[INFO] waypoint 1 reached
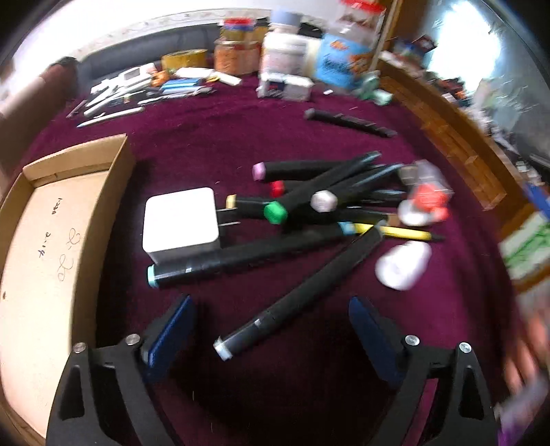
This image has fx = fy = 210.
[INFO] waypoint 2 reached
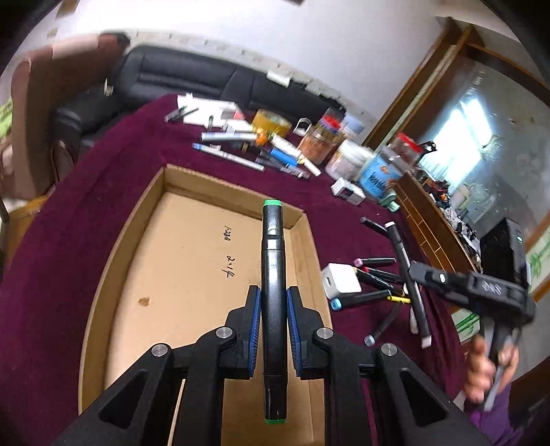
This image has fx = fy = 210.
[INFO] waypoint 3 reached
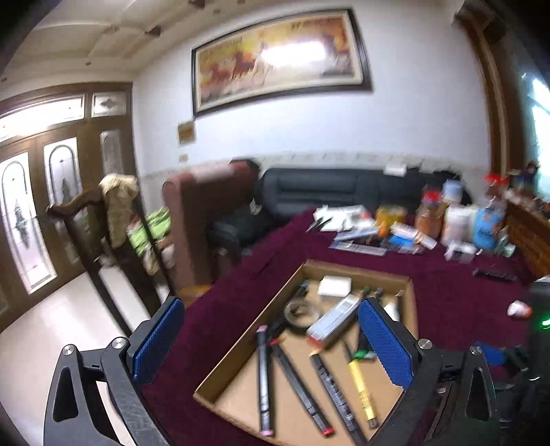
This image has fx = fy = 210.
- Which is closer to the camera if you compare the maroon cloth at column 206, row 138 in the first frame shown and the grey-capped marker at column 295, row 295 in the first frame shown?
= grey-capped marker
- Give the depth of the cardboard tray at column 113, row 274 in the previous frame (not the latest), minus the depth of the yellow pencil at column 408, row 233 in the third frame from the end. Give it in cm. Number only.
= -2.6
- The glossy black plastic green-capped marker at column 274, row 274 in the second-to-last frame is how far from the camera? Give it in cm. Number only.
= 11.9
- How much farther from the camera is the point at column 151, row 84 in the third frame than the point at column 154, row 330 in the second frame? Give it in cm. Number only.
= 197.8
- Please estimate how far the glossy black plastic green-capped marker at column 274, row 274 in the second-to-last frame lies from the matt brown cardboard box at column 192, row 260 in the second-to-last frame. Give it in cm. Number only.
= 12.7
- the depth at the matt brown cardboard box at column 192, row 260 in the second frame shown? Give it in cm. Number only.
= 21.3
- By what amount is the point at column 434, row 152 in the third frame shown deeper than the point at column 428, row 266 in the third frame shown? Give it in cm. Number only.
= 89.9
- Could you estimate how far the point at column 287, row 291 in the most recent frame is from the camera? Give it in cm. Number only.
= 34.3
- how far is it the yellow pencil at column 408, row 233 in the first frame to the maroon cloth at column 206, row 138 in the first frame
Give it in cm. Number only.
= 23.2
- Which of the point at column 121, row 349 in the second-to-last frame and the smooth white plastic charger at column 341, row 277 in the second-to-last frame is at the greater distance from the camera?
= smooth white plastic charger at column 341, row 277 in the second-to-last frame
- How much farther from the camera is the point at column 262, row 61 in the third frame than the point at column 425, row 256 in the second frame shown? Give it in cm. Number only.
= 104.8
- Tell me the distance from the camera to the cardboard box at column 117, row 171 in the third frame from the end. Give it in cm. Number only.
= 13.8
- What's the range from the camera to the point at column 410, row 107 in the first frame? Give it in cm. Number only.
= 77.0
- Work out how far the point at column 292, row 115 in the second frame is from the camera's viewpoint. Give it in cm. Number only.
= 136.0
